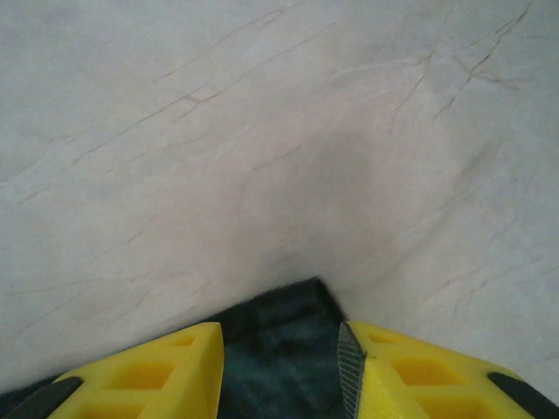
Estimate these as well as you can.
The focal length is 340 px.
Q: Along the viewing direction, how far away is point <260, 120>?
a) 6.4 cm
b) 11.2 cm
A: b)
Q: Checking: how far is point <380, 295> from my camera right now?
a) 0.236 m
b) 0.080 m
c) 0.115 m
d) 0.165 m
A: c)
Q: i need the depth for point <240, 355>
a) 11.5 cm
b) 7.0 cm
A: a)
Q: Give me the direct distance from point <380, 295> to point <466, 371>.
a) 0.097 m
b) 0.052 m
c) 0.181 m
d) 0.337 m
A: b)
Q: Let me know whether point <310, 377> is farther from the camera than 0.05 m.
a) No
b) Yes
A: b)
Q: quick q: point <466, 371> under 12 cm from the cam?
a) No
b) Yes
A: b)
